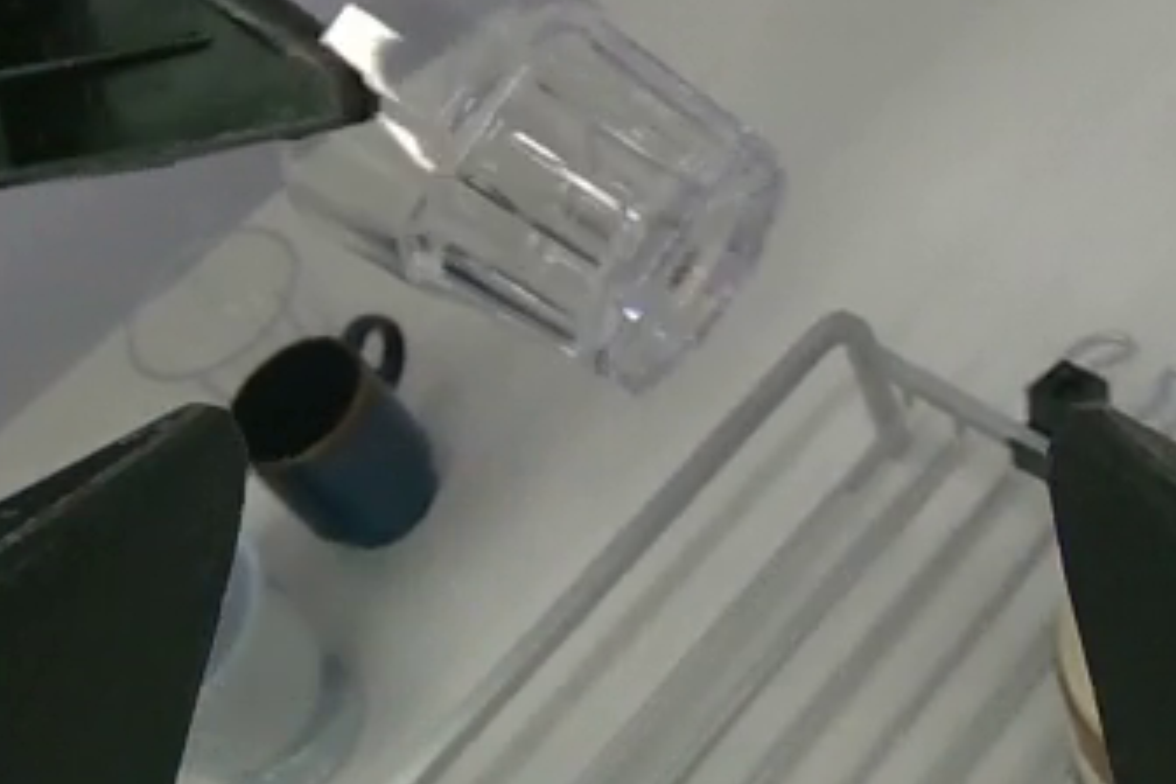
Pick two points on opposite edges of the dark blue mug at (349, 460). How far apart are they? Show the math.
Actual size ≈ 9.1 cm
Edge pixels: (304, 340), (381, 542)
Apparent size = sqrt((381 - 304)^2 + (542 - 340)^2) = 216 px
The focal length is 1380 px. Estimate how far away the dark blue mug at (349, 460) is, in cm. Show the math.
Depth = focal length * actual size / apparent size = 1380 * 9.1 / 216 = 58.1 cm
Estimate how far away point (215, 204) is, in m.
0.83
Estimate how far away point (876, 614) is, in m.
0.49
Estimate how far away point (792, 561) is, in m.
0.52
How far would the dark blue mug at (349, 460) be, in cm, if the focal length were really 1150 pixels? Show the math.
Depth = focal length * actual size / apparent size = 1150 * 9.1 / 216 = 48.4 cm
